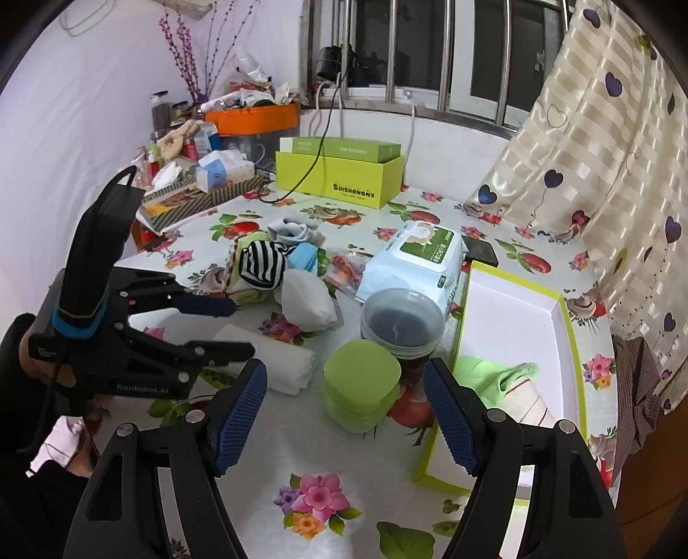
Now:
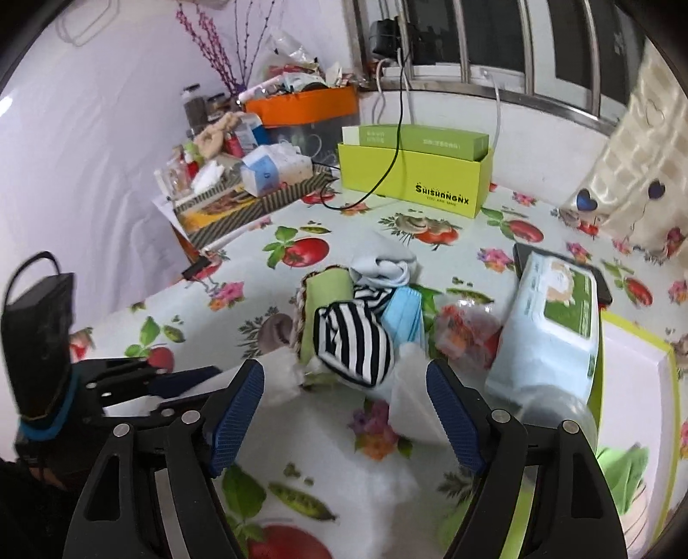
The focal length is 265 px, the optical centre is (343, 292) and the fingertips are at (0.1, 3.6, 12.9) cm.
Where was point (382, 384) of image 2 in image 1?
[278, 285]
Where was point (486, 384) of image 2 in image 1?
[355, 293]
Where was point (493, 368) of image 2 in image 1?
[360, 285]
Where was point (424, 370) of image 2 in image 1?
[307, 279]
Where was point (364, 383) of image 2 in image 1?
[266, 285]
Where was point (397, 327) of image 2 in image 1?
[296, 263]
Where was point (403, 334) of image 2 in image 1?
[299, 267]
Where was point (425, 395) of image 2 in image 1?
[306, 290]
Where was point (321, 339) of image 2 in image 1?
[243, 266]
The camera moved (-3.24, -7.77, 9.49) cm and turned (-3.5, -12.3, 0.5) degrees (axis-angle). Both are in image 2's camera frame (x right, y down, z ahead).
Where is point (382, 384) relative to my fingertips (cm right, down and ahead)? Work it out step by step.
Match in image 1: (278, 285)
Lens distortion: small
With the camera's turn undone = (278, 285) rotated by (3.5, 12.3, -0.5) degrees = (336, 269)
Shift in y = 269 - 384 = -115 px
Pixels from centre = 269 - 292 = -23 px
Depth = (focal length · move down - pixels from centre · move ahead) / shift = (265 · (-7.77) - (-23) · 9.49) / (-115) = (-2059.05 - (-218.27)) / (-115) = -1840.78 / (-115) = 16.0 cm
Right of the camera ≈ 2.5 cm
Down from the camera ≈ 5.8 cm
Offset = (right, down, depth) - fingertips = (2.5, 5.8, 16.0) - (0.1, 3.6, 12.9) = (2.4, 2.2, 3.1) cm
Between the fingers? no
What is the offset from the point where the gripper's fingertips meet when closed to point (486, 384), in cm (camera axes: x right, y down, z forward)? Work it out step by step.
Match in image 1: (355, 293)
Lens distortion: too large to triangulate
Depth by eye ≈ 15.8 cm
Right of the camera ≈ 10.1 cm
Down from the camera ≈ 6.5 cm
Offset = (right, down, depth) - fingertips = (10.1, 6.5, 15.8) - (0.1, 3.6, 12.9) = (10.0, 2.9, 2.9) cm
Between the fingers? no
